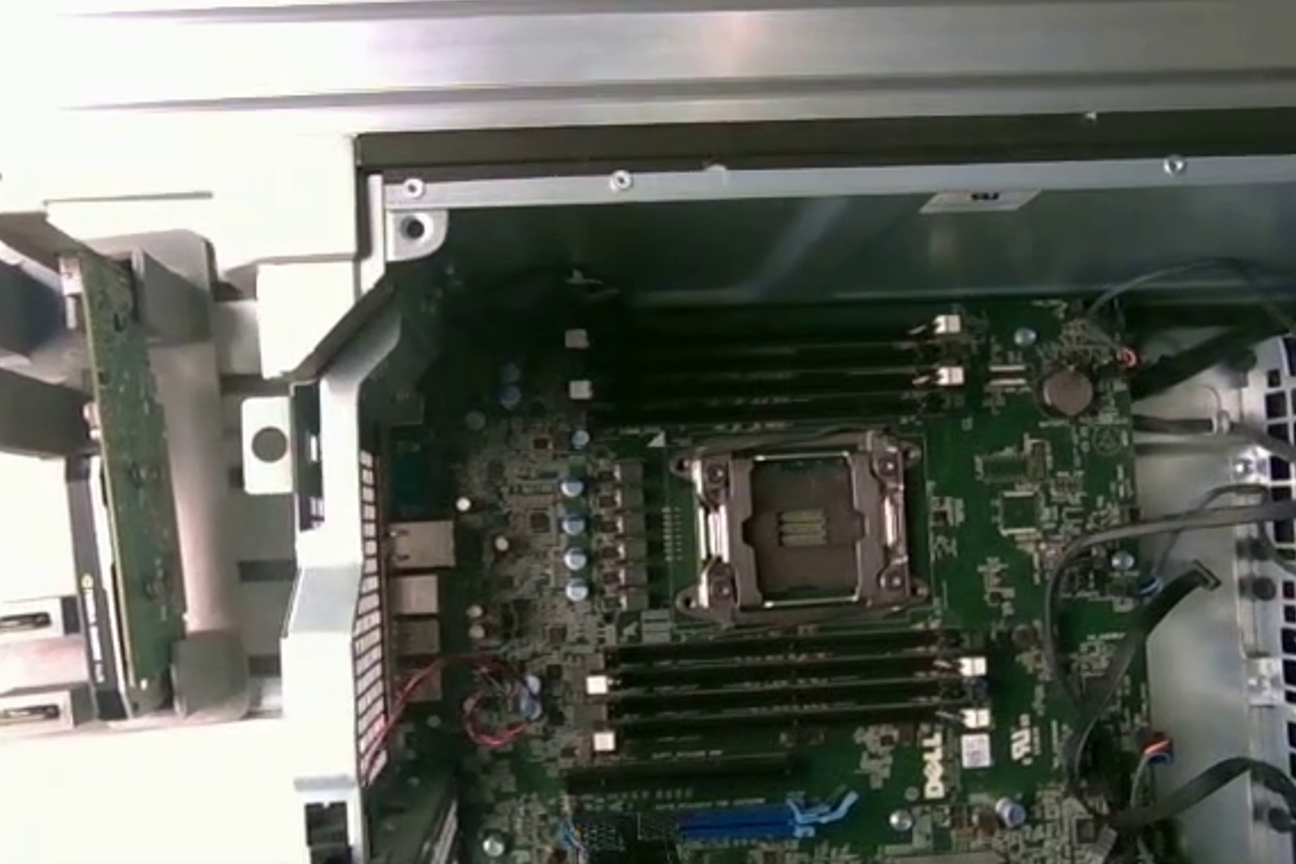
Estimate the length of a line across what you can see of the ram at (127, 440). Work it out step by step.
Real size ~ 16.3 cm
Edge pixels: (101, 258), (167, 707)
Apparent size = sqrt((167 - 101)**2 + (707 - 258)**2) = 454 px
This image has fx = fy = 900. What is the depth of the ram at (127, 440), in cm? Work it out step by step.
Depth = focal length * real size / apparent size = 900 * 16.3 / 454 = 32.3 cm
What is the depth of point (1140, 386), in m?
0.377
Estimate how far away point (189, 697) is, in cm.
33.5
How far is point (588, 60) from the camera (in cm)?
38.7
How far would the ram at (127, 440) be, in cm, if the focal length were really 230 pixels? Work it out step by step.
Depth = focal length * real size / apparent size = 230 * 16.3 / 454 = 8.3 cm
